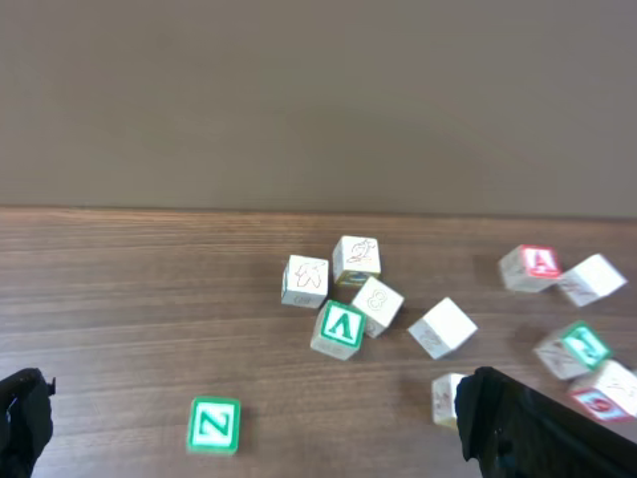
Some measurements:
The left/right displacement of the pale cube seen at (376, 300) relative to the tool tip is 0.087 m to the right.
Measured from the fingertips, the green-faced wooden cube seen at (214, 416) is 0.195 m away.
In the gripper's forward direction, the gap from the tips to the pale cube seen at (376, 300) measures 0.202 m.
